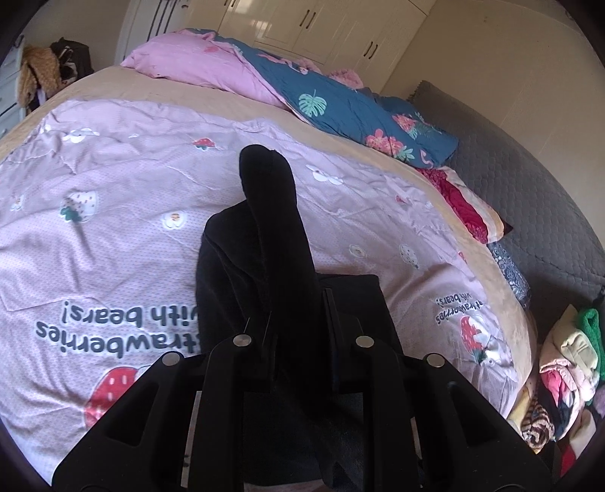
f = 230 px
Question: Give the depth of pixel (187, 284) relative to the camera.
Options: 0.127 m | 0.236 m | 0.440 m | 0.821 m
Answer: 0.236 m

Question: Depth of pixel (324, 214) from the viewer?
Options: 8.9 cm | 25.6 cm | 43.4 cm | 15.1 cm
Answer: 43.4 cm

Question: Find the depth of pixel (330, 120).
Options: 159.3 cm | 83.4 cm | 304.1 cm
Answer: 83.4 cm

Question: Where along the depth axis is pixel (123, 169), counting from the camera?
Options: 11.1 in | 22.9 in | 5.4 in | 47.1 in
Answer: 11.1 in

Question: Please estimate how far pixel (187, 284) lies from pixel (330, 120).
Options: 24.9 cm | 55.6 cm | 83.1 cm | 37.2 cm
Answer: 83.1 cm

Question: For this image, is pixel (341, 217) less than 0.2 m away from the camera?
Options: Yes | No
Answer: No

